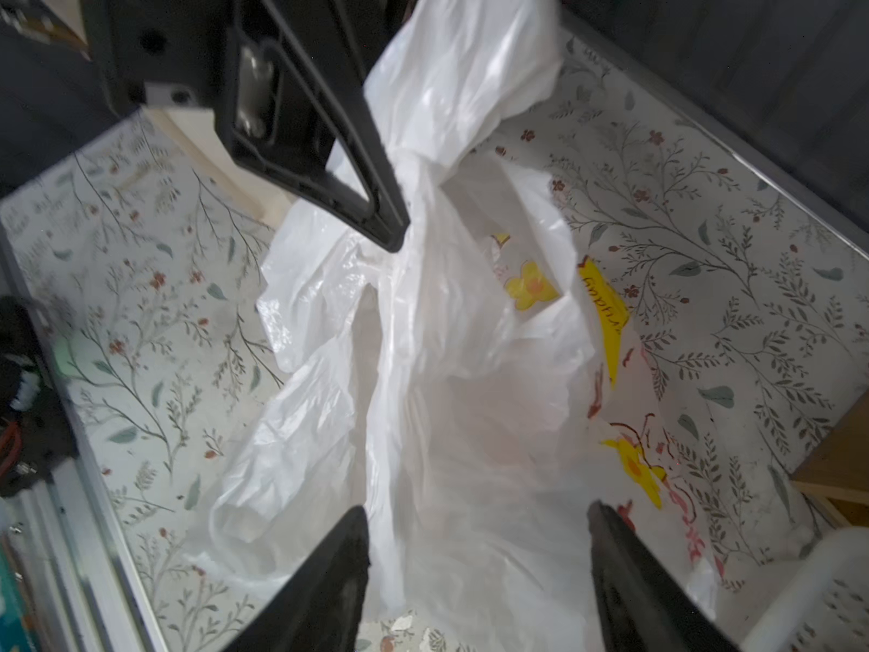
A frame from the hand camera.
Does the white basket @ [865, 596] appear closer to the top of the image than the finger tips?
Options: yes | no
no
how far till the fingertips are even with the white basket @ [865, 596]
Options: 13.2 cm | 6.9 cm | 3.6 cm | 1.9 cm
6.9 cm
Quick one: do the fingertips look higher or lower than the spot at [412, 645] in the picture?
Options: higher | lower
higher
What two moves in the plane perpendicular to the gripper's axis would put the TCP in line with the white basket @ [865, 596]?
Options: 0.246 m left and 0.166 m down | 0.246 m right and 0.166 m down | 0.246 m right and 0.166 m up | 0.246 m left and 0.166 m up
0.246 m right and 0.166 m down
